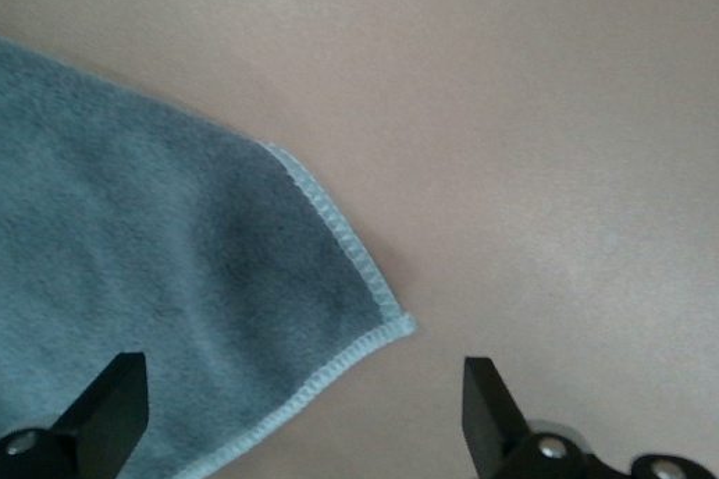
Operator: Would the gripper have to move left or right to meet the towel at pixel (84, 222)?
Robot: left
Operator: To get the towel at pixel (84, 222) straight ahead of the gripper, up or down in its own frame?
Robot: Up.
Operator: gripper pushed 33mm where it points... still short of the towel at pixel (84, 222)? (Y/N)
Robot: N.
